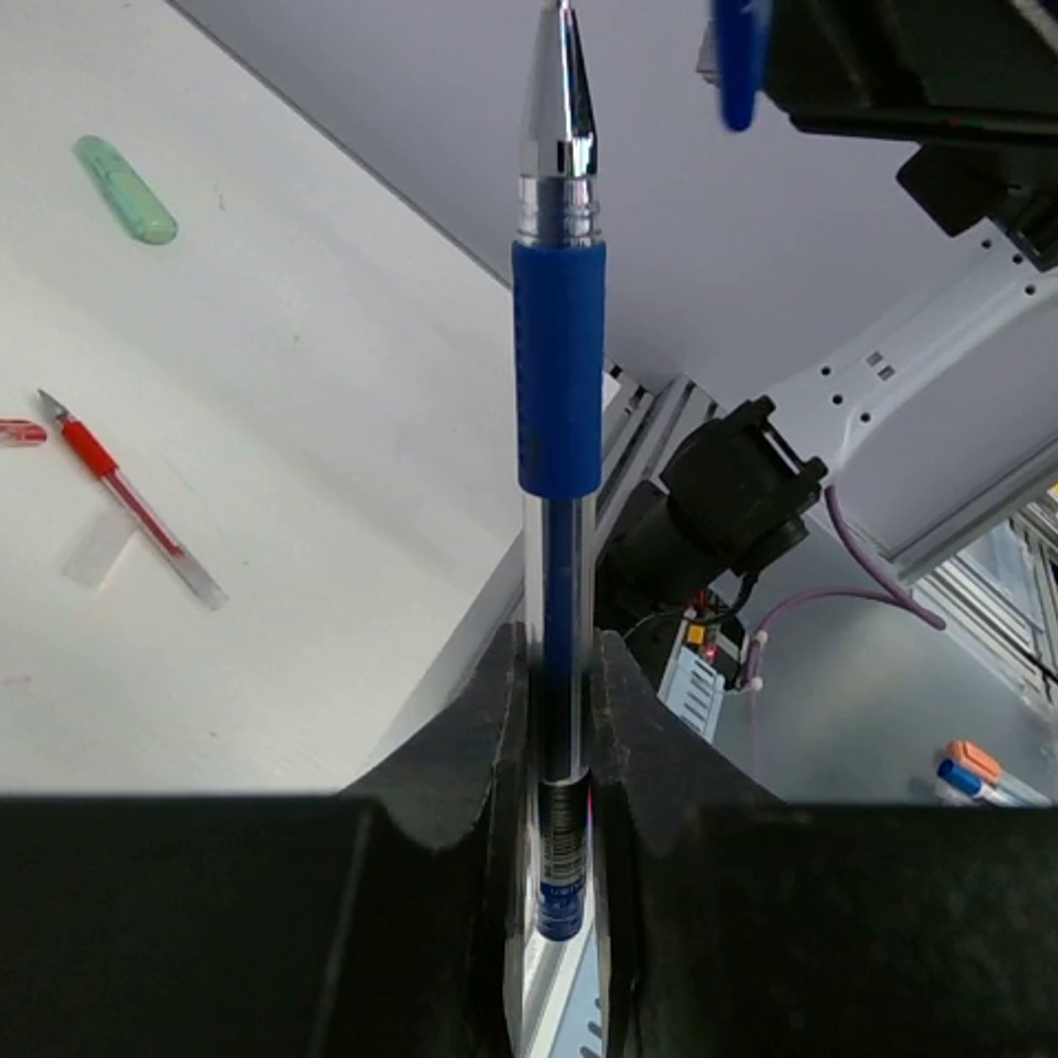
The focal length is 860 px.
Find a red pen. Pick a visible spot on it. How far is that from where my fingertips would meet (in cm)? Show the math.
Where the fingertips would meet: pixel (567, 648), depth ≈ 14.9 cm
Red pen: pixel (82, 441), depth ≈ 39.6 cm
Forward = object depth - fingertip depth = 39.6 - 14.9 = 24.7 cm
Right of the fingertips ≈ -22.9 cm
Down from the fingertips ≈ -6.3 cm
Distance = √(forward² + right² + down²) = √(24.7² + (-22.9)² + (-6.3)²) = 34.3 cm
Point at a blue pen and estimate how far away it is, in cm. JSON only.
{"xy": [558, 252], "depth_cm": 8.8}
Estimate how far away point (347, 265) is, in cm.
62.0
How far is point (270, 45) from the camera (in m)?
0.79
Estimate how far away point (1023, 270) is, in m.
0.44
